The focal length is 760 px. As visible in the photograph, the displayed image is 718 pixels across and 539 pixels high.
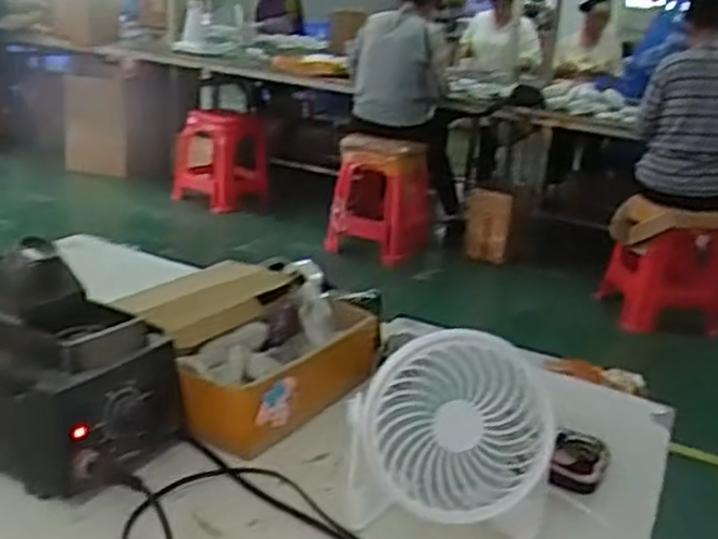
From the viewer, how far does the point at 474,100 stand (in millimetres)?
2579

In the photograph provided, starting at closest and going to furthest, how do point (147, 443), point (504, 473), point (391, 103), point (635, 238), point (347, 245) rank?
point (504, 473)
point (147, 443)
point (635, 238)
point (391, 103)
point (347, 245)

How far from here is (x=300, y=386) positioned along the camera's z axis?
653mm

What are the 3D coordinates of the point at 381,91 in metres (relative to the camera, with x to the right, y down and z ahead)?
(0.075, -0.582, 2.503)

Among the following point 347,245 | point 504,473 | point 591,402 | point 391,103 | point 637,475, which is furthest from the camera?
point 347,245

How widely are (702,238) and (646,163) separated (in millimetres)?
275

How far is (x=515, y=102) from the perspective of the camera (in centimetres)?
248.0

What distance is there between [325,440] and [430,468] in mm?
152

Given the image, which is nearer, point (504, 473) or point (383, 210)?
point (504, 473)

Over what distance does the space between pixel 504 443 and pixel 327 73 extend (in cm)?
246.6

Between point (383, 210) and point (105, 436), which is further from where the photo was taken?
point (383, 210)

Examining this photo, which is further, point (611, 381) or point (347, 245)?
point (347, 245)

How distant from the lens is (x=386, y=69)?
2.46 m

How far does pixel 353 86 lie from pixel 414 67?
283 mm

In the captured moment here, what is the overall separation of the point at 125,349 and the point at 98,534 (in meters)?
0.13

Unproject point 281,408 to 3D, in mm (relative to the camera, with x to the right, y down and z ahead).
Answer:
(-62, 112, 623)

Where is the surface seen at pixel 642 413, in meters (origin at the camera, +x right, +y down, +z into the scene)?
(0.273, 0.139, 0.726)

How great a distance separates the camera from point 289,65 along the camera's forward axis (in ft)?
9.46

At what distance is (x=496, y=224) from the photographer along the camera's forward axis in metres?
2.75

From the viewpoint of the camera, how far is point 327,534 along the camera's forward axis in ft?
1.76

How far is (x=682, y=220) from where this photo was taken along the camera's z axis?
1.97m

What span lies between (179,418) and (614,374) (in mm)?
467

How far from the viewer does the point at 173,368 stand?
0.61m
